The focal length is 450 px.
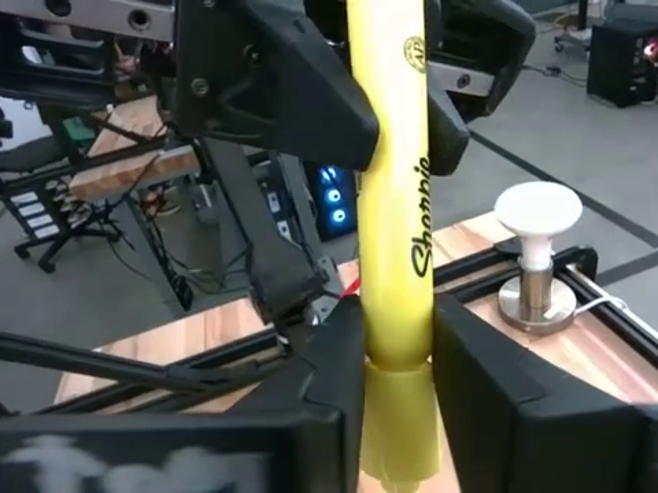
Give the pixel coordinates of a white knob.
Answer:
[536, 260]

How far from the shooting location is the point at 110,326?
2174 mm

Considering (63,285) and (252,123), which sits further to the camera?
(63,285)

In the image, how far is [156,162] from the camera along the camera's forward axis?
56.02 inches

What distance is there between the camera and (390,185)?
0.311 ft

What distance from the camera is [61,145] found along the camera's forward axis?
1.515 m

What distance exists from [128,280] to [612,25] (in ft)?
11.478

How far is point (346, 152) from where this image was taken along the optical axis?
0.323 ft

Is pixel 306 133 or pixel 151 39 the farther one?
pixel 151 39

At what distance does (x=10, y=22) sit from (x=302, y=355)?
13.2 centimetres

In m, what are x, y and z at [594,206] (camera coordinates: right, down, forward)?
(1.320, -0.201, 2.113)

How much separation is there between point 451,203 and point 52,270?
2399 millimetres

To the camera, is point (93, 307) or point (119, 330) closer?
point (119, 330)

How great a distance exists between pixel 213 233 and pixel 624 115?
2768 millimetres

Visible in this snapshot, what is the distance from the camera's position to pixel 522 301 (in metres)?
0.563

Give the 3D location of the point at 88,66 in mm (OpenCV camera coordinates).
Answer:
(-77, -58, 147)

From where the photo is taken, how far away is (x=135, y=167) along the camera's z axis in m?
1.437

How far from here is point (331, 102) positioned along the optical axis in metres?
0.099
